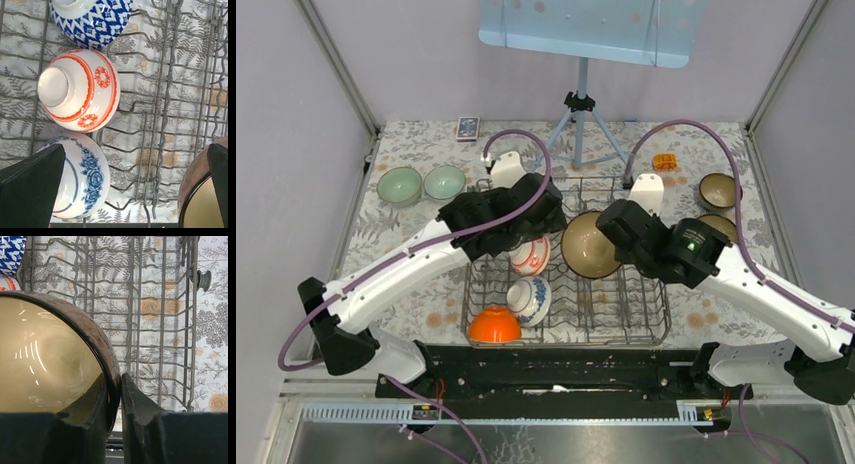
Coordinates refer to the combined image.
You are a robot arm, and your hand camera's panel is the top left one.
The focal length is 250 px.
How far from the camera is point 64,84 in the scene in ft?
0.944

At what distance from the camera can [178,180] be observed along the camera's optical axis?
1.404 ft

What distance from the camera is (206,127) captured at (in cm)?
42.8

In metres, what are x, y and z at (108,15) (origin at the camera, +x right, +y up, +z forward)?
(-0.005, 0.117, 0.296)

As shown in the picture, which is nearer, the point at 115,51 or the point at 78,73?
the point at 78,73

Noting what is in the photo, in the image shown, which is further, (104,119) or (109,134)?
(109,134)

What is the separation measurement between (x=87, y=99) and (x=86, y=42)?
82mm

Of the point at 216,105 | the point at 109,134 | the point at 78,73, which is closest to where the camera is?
the point at 78,73

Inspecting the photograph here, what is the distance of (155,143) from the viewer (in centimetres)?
41.3

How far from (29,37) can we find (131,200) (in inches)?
11.80

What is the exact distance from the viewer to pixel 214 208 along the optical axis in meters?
0.180

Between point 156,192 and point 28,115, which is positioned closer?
point 28,115

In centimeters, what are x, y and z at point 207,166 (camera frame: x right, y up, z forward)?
(6.6, -3.7, 16.7)

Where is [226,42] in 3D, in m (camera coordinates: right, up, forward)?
(0.199, 0.128, 0.416)

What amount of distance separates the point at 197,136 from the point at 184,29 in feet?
0.617

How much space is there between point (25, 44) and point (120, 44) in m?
0.140

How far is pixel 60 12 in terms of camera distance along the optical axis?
0.306 m

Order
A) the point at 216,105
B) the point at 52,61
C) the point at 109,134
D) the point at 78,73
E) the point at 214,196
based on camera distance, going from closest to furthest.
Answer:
the point at 214,196, the point at 78,73, the point at 52,61, the point at 109,134, the point at 216,105

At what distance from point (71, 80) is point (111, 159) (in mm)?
166

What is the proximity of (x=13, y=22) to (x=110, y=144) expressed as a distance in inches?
8.90

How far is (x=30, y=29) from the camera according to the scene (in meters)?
0.366

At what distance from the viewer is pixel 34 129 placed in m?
0.375

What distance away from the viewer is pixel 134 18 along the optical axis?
0.393 m
